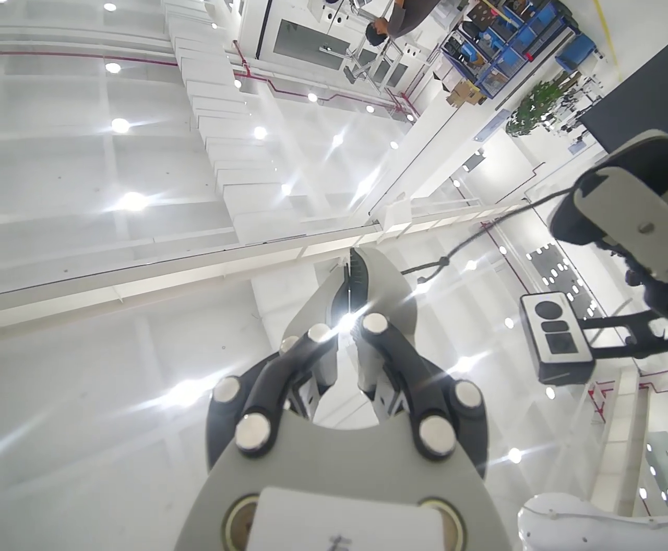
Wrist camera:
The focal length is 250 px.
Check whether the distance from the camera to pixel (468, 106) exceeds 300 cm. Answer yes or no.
yes
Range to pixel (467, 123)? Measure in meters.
5.344 m
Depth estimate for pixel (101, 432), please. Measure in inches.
128.4 in
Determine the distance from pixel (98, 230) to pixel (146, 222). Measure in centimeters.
80.6 cm
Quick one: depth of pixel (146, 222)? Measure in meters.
4.733 m
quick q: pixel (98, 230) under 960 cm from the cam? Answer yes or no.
yes
